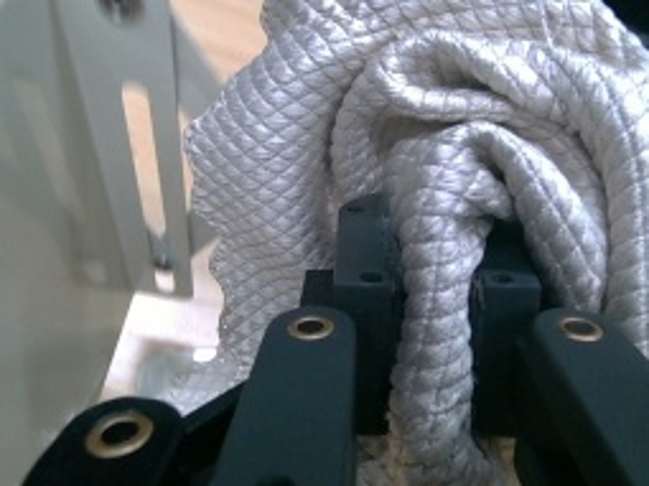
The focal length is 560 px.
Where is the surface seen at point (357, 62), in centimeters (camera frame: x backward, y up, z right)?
(-8.9, 2.9, 0.6)

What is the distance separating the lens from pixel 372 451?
87 millimetres

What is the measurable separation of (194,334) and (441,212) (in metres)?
0.172

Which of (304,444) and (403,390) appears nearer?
(304,444)

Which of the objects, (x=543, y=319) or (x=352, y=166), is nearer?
(x=543, y=319)

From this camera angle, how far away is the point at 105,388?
0.215m

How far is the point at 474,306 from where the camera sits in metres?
0.081

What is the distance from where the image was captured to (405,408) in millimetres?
80

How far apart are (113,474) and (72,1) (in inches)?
4.04

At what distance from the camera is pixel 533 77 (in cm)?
7.9

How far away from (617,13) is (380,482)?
2.077 meters

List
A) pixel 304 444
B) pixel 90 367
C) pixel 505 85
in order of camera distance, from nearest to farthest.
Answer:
pixel 304 444 < pixel 505 85 < pixel 90 367

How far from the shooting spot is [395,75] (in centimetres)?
8.6

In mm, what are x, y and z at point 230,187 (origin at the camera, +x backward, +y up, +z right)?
(-100, 10, -17)

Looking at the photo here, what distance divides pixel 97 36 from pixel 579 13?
0.329 feet

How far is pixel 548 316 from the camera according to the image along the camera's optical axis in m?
0.074

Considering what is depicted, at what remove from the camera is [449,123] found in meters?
0.086

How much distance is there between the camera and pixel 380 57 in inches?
3.41

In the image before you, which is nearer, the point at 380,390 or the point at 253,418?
the point at 253,418

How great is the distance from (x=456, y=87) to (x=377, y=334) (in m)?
0.040

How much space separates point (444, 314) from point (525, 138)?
0.030 metres

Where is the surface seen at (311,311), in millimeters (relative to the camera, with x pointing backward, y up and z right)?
(-76, -9, -2)

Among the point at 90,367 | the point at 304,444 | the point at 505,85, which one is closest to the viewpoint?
the point at 304,444
